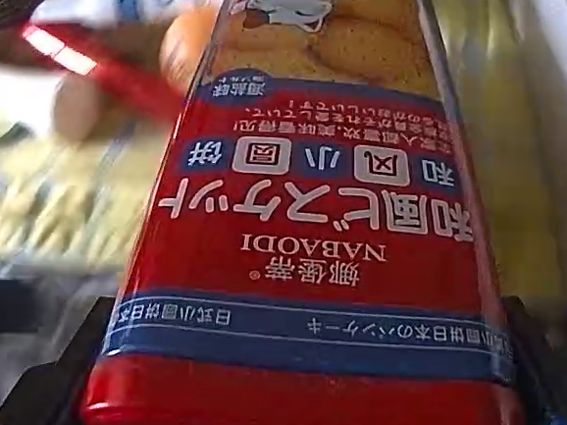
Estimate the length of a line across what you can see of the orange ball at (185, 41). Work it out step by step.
Real span ≈ 3.5 cm
Edge pixels: (168, 83), (201, 5)
Apparent span = √((201 - 168)² + (83 - 5)²) = 85 px
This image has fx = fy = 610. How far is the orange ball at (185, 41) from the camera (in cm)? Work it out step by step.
Distance = focal length · real span / apparent span = 610 · 3.5 / 85 = 25.1 cm
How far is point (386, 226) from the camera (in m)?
0.104
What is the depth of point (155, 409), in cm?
7.7
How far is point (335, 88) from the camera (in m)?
0.134
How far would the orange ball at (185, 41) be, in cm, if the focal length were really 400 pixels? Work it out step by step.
Distance = focal length · real span / apparent span = 400 · 3.5 / 85 = 16.5 cm
